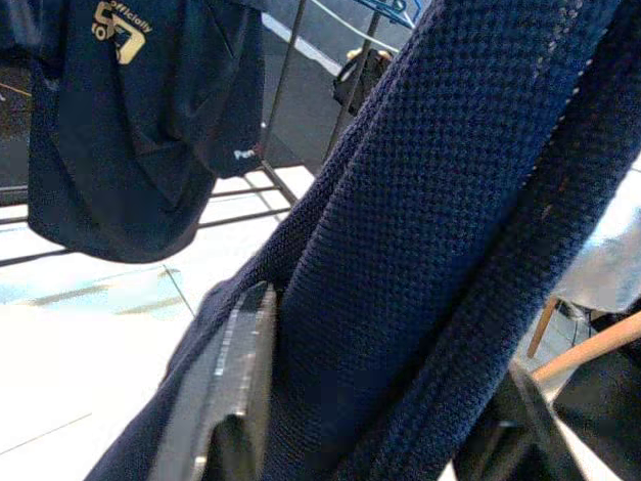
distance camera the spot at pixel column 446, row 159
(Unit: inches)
2.6 inches
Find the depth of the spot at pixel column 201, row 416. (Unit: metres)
0.065 metres
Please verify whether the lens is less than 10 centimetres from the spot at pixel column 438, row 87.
Yes
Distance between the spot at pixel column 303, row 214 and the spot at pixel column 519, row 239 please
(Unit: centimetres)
4.6 centimetres
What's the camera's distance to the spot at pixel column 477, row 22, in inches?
2.4 inches
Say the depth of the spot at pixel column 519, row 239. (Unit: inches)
2.5 inches
